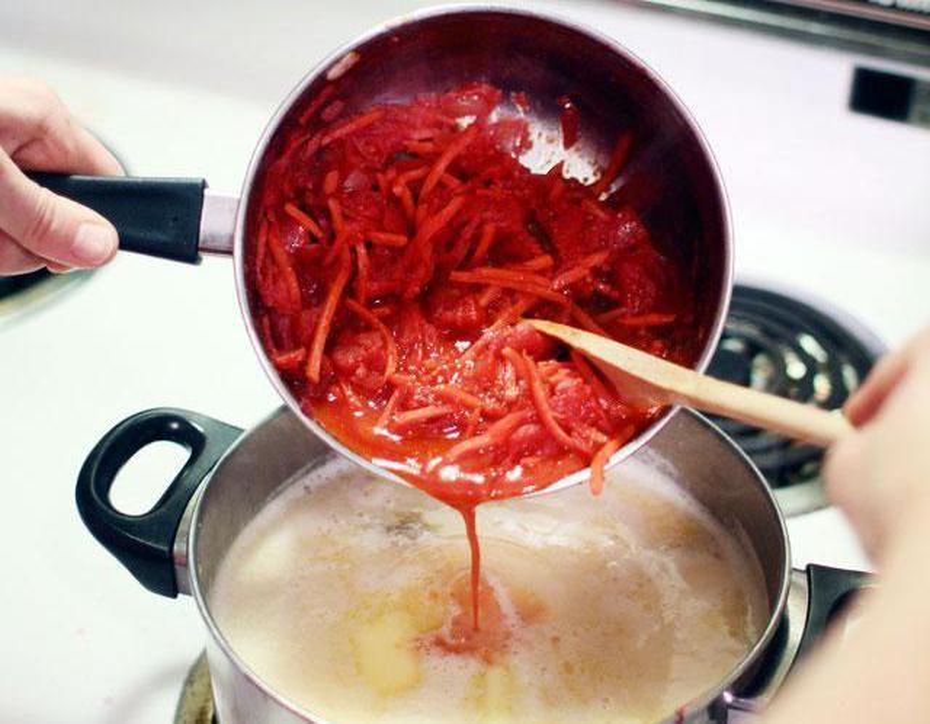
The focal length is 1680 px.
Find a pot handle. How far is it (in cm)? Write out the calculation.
Location: (154, 212)
Endpoints: (26, 175), (231, 233)
Size in pixels = √((231 − 26)² + (233 − 175)²) = 213 px
True size ≈ 7.4 cm
Depth = focal length × true size ÷ size in pixels = 1680 × 7.4 ÷ 213 = 58.4 cm
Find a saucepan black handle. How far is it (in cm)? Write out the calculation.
Location: (169, 509)
Endpoints: (121, 561), (180, 410)
Size in pixels = √((180 − 121)² + (561 − 410)²) = 162 px
True size ≈ 5.8 cm
Depth = focal length × true size ÷ size in pixels = 1680 × 5.8 ÷ 162 = 60.1 cm
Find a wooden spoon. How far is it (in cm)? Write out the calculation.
Location: (698, 390)
Endpoints: (526, 320), (852, 431)
Size in pixels = √((852 − 526)² + (431 − 320)²) = 344 px
True size ≈ 11.1 cm
Depth = focal length × true size ÷ size in pixels = 1680 × 11.1 ÷ 344 = 54.2 cm
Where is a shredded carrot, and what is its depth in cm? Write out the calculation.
Location: (327, 317)
Endpoints: (308, 378), (348, 250)
Size in pixels = √((348 − 308)² + (378 − 250)²) = 134 px
True size ≈ 4.7 cm
Depth = focal length × true size ÷ size in pixels = 1680 × 4.7 ÷ 134 = 58.9 cm
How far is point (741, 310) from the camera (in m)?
0.758
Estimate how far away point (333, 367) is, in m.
0.598
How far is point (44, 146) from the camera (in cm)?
66.9
